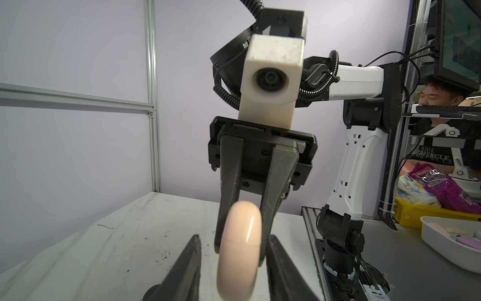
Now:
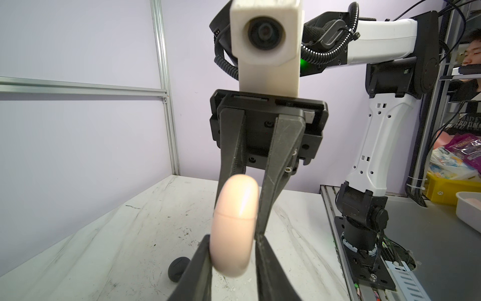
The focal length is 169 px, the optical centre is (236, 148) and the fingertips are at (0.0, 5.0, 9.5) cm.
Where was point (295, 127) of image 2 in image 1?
[291, 157]
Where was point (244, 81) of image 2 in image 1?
[244, 112]
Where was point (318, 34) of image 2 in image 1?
[305, 74]
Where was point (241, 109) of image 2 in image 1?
[241, 138]
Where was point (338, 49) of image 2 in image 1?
[322, 88]
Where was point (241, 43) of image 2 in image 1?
[249, 85]
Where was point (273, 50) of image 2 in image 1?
[276, 92]
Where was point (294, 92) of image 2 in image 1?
[288, 125]
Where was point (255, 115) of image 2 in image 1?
[253, 143]
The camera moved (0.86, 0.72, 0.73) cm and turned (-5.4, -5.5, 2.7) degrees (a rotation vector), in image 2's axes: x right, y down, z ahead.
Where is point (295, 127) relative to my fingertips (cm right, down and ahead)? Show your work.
Same point in image 1: (291, 157)
Lens distortion: small, but non-square pixels can throw off triangulation
Depth by eye ≈ 12.4 cm
Right of the camera = (x − centre x) × depth ÷ focal length = (295 − 236) × 12.4 ÷ 169 = 4.3 cm
Down from the camera = (y − centre y) × depth ÷ focal length = (127 − 148) × 12.4 ÷ 169 = -1.5 cm
From the fingertips = (right, down, depth) − fingertips = (4.3, -1.5, 12.4) − (0.0, 5.0, 9.5) = (4.3, -6.5, 2.9) cm
Between the fingers? no
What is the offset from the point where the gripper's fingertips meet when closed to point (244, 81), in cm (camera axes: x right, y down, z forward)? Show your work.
Same point in image 1: (244, 112)
Lens distortion: small, but non-square pixels can throw off triangulation
Depth by eye ≈ 14.7 cm
Right of the camera ≈ 0.7 cm
Down from the camera ≈ -5.5 cm
From the fingertips = (right, down, depth) − fingertips = (0.7, -5.5, 14.7) − (0.0, 5.0, 9.5) = (0.7, -10.5, 5.2) cm
Between the fingers? no
